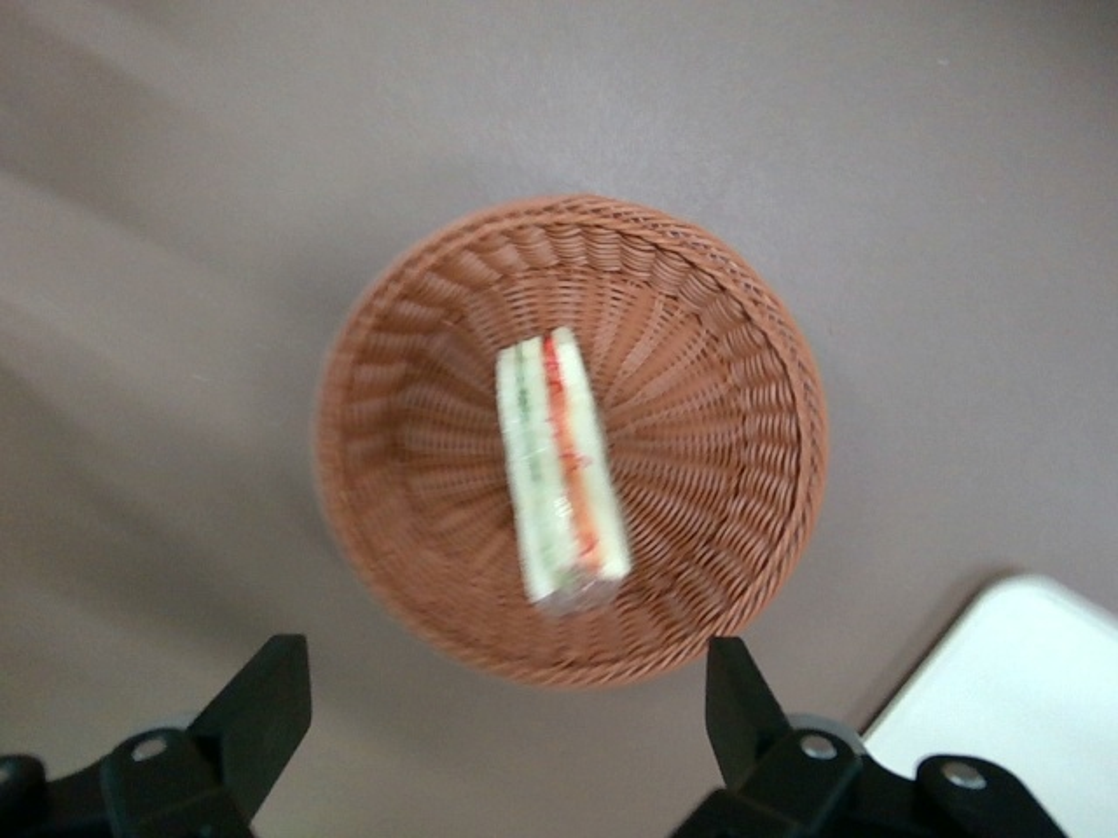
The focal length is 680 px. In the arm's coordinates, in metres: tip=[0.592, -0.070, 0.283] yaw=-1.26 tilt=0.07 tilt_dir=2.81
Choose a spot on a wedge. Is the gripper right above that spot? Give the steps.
Wedge: pixel (563, 472)
Where the gripper would land: (554, 445)
Error right in the image ≈ 0.005 m
Error up in the image ≈ -0.011 m
Image right, in the arm's axes = (cos(yaw), sin(yaw)) = (cos(-1.26), sin(-1.26)) = (0.306, -0.952)
Image up, in the arm's axes = (-sin(yaw), cos(yaw)) = (0.952, 0.306)
Move = error right × image right + error up × image up = 0.005 × (0.306, -0.952) + (-0.011) × (0.952, 0.306) = (-0.009, -0.008) m
Target = tip + move = (0.592, -0.070) + (-0.009, -0.008) = (0.583, -0.078) m
Length of the move = √((-0.009)² + (-0.008)²) = 0.012 m
Lined up (within 0.02 m)? 0.012 < 0.02, so yes
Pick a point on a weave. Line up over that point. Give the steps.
Weave: pixel (732, 435)
Where the gripper would land: (554, 445)
Error right in the image ≈ 0.108 m
Error up in the image ≈ -0.013 m
Image right, in the arm's axes = (cos(yaw), sin(yaw)) = (cos(-1.26), sin(-1.26)) = (0.306, -0.952)
Image up, in the arm's axes = (-sin(yaw), cos(yaw)) = (0.952, 0.306)
Move = error right × image right + error up × image up = 0.108 × (0.306, -0.952) + (-0.013) × (0.952, 0.306) = (0.021, -0.107) m
Target = tip + move = (0.592, -0.070) + (0.021, -0.107) = (0.613, -0.177) m
Length of the move = √(0.021² + (-0.107)²) = 0.109 m
Lined up to begin with (within 0.02 m)? 0.109 ≥ 0.02, so no
